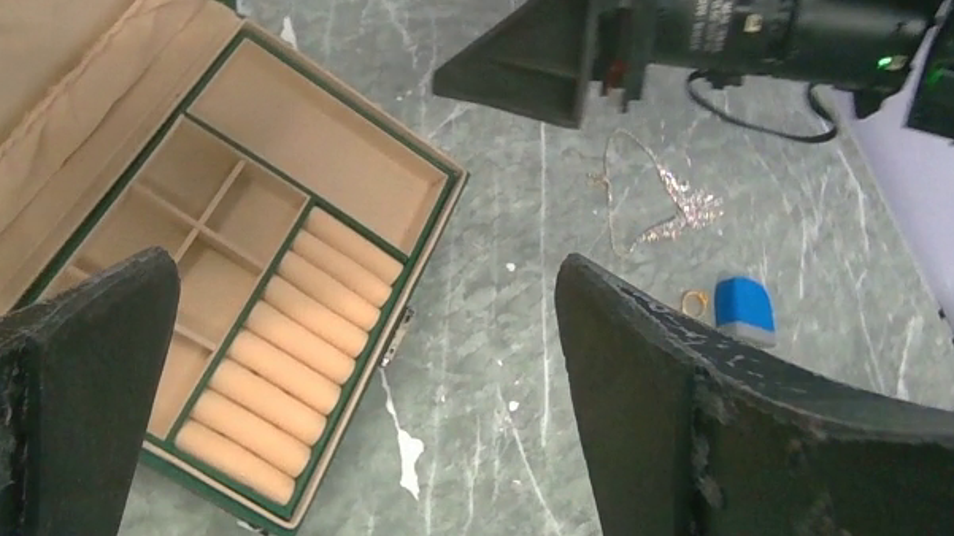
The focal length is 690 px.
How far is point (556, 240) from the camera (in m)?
0.515
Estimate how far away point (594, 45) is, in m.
0.301
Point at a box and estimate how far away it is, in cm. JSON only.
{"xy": [16, 111], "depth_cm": 28.2}
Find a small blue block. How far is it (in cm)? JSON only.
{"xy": [742, 305], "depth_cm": 54.2}
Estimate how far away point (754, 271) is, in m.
0.589
